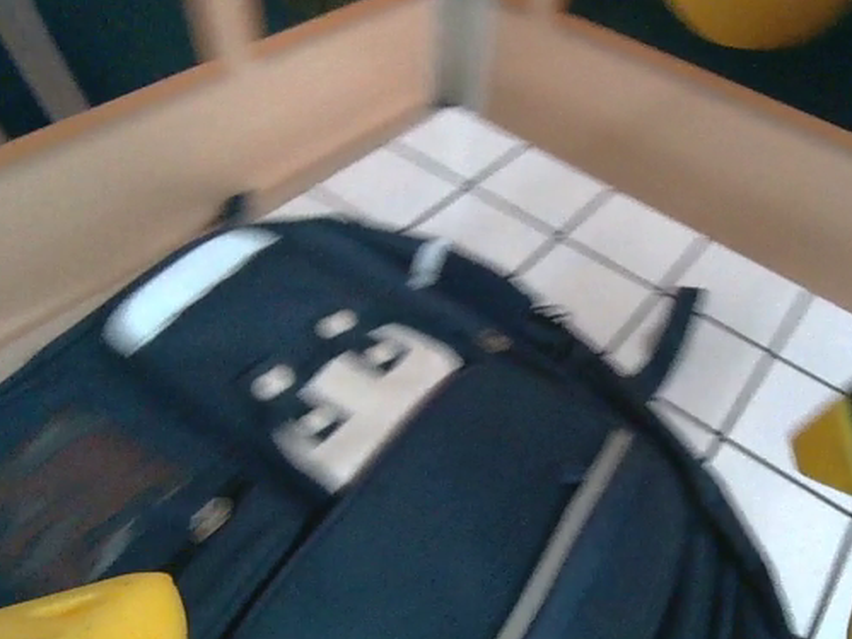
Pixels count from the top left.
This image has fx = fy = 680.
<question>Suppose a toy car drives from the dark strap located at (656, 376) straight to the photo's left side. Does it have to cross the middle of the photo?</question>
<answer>Yes</answer>
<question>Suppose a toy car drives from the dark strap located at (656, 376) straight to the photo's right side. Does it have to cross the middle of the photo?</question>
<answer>No</answer>
